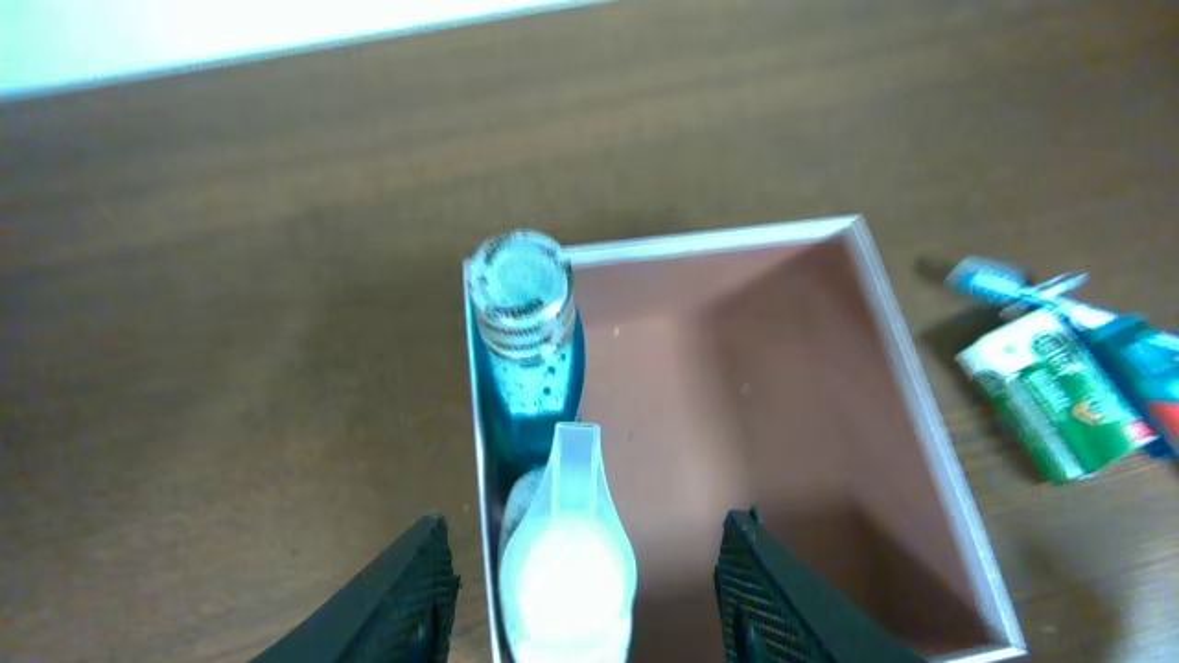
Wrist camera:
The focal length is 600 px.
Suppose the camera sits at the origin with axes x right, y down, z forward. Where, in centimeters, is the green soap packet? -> [26.1, 5.0, 31.7]
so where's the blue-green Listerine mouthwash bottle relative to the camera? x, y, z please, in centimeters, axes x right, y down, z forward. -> [-2.0, 0.2, 19.2]
